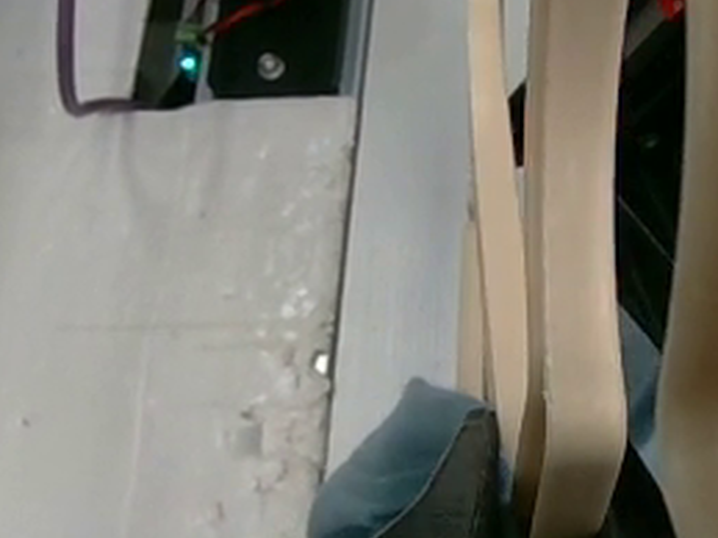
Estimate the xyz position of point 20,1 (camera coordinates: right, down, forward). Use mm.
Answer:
(-187, -151, 660)

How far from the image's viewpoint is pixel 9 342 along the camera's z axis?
1.911 ft

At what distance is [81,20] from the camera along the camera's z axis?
2.122 feet

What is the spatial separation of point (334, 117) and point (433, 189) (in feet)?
0.223

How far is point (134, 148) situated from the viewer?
1.991 ft

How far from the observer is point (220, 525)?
52.1cm

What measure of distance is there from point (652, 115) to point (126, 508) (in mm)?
356

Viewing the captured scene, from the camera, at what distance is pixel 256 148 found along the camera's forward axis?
0.589 metres

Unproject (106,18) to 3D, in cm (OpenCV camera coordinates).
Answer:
(-13.7, -14.0, 64.3)

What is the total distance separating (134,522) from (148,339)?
0.089m

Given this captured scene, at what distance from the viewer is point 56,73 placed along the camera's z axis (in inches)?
24.89

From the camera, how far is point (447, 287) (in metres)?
0.539

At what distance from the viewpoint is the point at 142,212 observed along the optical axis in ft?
1.940

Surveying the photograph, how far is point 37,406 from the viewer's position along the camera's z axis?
1.858ft

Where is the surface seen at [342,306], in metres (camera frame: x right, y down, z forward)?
(-0.007, 0.019, 0.549)
